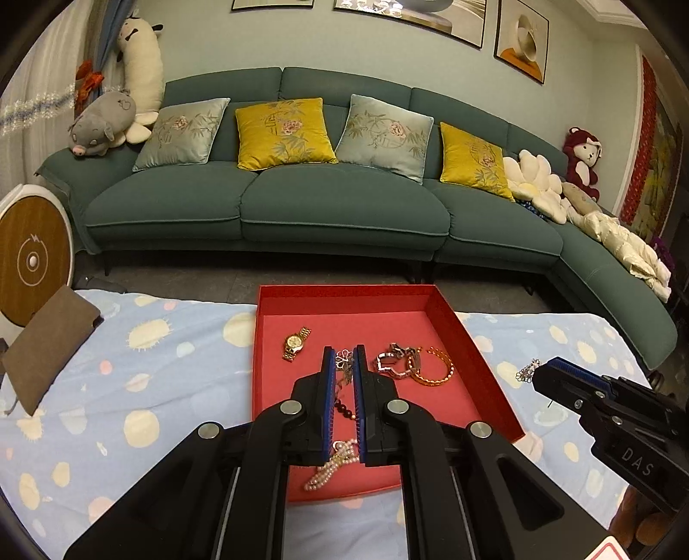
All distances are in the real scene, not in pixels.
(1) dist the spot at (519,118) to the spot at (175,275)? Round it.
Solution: 226 centimeters
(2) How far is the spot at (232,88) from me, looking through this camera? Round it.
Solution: 99 centimeters
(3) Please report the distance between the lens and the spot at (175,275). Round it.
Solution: 95 centimeters
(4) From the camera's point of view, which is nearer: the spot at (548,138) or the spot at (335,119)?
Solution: The spot at (335,119)
